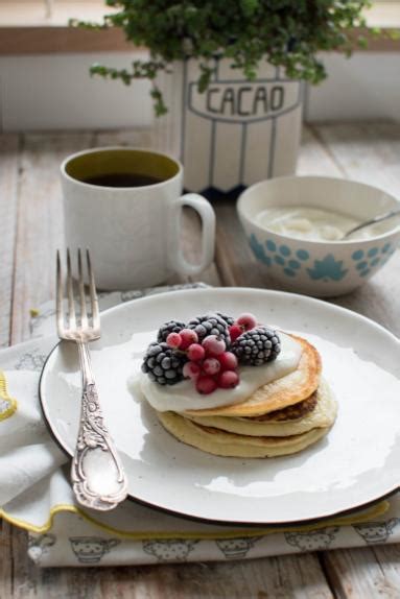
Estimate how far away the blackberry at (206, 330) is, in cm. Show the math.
Opposite edges: (187, 326), (229, 326)
Physical size ≈ 2.4 cm
Apparent size = 229 − 187 = 42 px
Focal length ≈ 1180 px
Depth = focal length × physical size / apparent size = 1180 × 2.4 / 42 = 67.4 cm
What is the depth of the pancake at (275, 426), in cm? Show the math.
Opposite edges: (197, 424), (329, 387)
Physical size ≈ 7.6 cm
Apparent size = √((329 − 197)² + (424 − 387)²) = 137 px
Depth = focal length × physical size / apparent size = 1180 × 7.6 / 137 = 65.5 cm
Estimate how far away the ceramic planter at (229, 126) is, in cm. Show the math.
Opposite edges: (155, 126), (301, 126)
Physical size ≈ 11.9 cm
Apparent size = 301 − 155 = 146 px
Depth = focal length × physical size / apparent size = 1180 × 11.9 / 146 = 96.2 cm
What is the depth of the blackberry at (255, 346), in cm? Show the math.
Opposite edges: (231, 346), (280, 346)
Physical size ≈ 2.8 cm
Apparent size = 280 − 231 = 49 px
Depth = focal length × physical size / apparent size = 1180 × 2.8 / 49 = 67.4 cm
